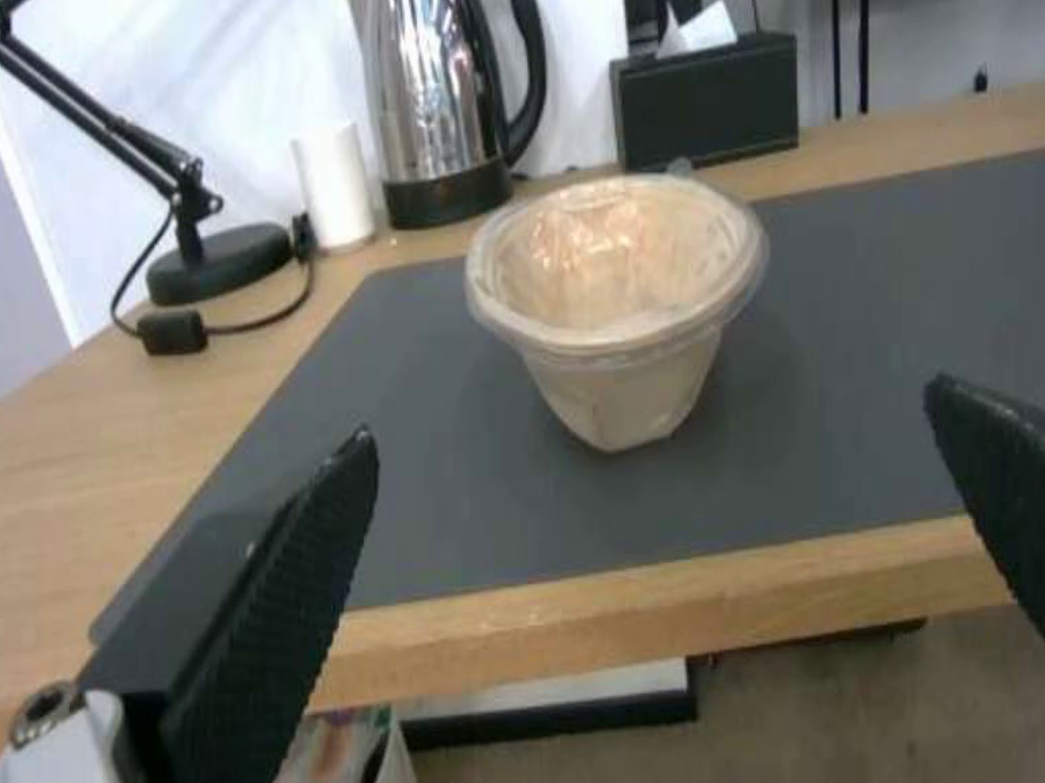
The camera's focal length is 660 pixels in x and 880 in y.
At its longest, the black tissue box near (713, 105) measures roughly 20.3 centimeters.
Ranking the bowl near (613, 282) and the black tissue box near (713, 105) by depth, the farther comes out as the black tissue box.
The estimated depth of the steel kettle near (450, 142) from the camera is 71.3 centimeters.
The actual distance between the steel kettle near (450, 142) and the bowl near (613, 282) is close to 37.9 centimeters.
